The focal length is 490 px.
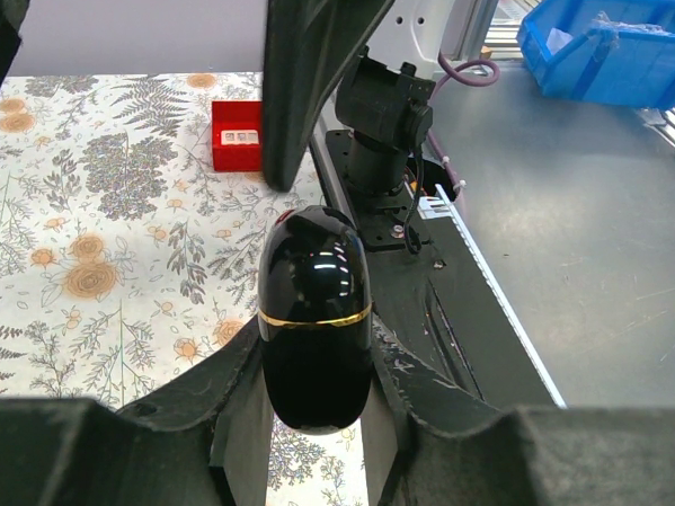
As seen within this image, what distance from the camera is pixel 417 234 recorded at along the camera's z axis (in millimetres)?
503

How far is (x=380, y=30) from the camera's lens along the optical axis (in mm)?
424

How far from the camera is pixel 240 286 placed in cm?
44.3

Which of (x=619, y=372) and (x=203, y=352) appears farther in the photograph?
(x=619, y=372)

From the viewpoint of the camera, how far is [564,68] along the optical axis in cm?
70.7

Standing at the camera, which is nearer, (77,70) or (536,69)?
(77,70)

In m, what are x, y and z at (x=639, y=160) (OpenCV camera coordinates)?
(0.405, -0.124, 0.660)

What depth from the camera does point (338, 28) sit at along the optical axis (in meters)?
0.125

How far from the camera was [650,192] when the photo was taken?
0.614 meters

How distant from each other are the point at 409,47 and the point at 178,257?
28.2 cm

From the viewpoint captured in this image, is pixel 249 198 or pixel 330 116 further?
pixel 330 116

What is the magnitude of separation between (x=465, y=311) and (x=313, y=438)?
34.9 cm

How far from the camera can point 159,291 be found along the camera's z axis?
1.404 ft

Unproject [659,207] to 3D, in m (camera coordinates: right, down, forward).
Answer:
(0.389, -0.054, 0.592)

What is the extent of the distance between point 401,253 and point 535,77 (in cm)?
44.5

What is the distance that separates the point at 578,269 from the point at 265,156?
477 millimetres

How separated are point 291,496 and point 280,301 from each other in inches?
1.44

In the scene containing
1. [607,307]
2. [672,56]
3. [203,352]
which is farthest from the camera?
[672,56]

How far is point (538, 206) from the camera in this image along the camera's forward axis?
1.861ft

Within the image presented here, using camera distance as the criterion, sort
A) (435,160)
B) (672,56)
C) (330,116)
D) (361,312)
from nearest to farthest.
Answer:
(361,312) < (435,160) < (330,116) < (672,56)

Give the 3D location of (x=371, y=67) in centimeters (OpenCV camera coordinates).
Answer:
(3.0, -16.7, 43.8)

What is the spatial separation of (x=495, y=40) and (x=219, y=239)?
25.86 inches

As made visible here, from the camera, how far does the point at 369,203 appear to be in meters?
0.524
